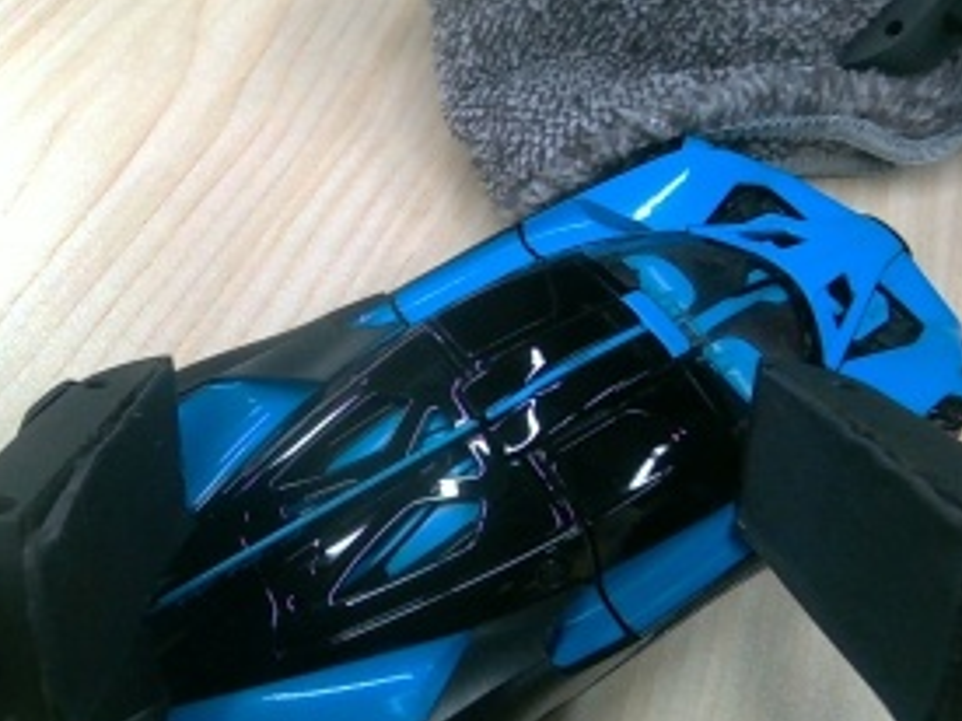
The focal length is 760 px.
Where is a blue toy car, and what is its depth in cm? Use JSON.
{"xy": [463, 449], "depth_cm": 8.8}
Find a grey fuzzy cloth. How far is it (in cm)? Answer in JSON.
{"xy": [620, 43], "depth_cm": 14.3}
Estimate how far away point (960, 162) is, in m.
0.166
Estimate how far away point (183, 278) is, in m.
0.152
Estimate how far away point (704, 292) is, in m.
0.120
